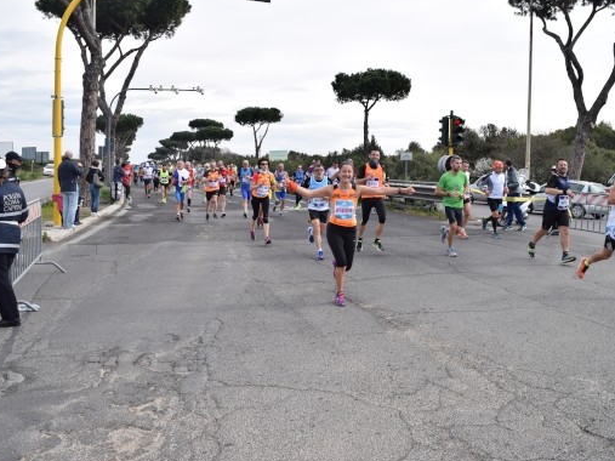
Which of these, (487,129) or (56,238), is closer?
(56,238)

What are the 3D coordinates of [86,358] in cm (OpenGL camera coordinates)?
(-177, -103, -587)

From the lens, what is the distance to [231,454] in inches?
155

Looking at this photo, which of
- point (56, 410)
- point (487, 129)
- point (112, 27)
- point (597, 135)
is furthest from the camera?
point (597, 135)

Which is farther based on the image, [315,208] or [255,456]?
[315,208]

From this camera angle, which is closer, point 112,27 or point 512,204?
point 512,204

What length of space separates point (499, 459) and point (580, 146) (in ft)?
100

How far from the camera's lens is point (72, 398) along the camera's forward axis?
4.90m

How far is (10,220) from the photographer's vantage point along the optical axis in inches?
280

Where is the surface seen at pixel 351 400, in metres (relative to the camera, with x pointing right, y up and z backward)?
(0.29, -1.13, -4.78)

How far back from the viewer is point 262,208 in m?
14.6

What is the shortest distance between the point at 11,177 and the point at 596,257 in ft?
23.9

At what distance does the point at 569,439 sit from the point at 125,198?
29.5 m

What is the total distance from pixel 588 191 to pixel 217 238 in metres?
15.3

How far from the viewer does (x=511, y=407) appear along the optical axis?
15.2 ft

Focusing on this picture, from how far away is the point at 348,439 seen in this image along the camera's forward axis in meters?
4.14

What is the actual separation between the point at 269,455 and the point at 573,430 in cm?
180

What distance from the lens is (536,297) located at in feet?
27.7

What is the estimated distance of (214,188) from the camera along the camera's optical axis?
20.8 m

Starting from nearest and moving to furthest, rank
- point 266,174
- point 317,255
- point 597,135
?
point 317,255 → point 266,174 → point 597,135

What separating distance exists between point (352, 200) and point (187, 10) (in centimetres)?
3311

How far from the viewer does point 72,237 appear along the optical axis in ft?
51.6

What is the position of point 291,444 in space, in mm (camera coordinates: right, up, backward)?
(-88, -1203, -4075)
